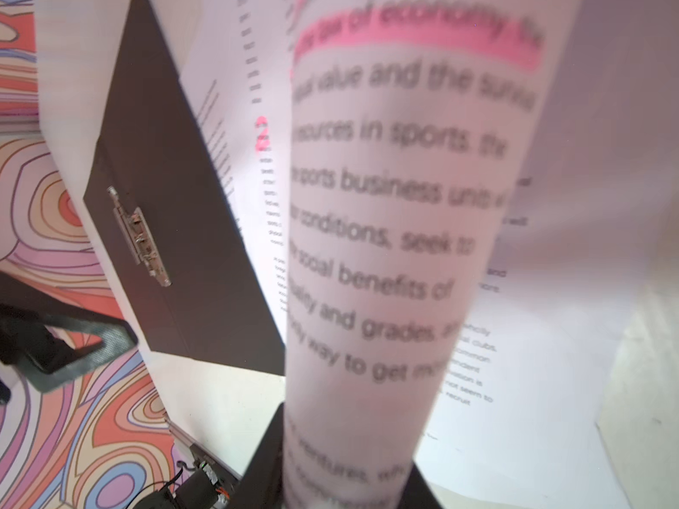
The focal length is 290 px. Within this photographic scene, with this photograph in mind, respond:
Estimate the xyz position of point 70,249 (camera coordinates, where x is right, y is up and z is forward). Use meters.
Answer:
(-0.650, 0.011, 0.667)

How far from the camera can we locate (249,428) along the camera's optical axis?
14.01 inches

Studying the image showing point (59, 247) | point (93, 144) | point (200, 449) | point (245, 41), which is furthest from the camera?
point (59, 247)

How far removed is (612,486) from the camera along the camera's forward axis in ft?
0.38

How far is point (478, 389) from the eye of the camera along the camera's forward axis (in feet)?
0.45

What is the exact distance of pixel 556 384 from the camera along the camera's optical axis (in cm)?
11.6

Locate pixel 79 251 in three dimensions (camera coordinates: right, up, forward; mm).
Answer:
(-638, 8, 678)

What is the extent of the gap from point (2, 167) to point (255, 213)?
0.81 m

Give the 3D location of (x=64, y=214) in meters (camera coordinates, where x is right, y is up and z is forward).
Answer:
(-0.666, 0.092, 0.668)

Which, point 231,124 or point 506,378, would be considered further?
point 231,124

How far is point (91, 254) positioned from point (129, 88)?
616 millimetres

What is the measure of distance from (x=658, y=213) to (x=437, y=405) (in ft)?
0.39

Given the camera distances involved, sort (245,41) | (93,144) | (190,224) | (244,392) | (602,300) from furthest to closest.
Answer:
(93,144) > (244,392) > (190,224) > (245,41) > (602,300)

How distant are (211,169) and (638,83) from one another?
0.23 metres

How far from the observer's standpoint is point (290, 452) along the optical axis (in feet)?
0.23

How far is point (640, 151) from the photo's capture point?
0.271 ft

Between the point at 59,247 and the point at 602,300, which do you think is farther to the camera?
the point at 59,247

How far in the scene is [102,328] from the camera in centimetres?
14.1

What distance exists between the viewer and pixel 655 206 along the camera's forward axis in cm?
8.4

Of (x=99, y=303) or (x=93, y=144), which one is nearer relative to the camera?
(x=93, y=144)

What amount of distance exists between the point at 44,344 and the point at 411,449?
0.20 meters

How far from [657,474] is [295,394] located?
13.0 centimetres

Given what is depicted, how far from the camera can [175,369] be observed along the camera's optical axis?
0.50 m
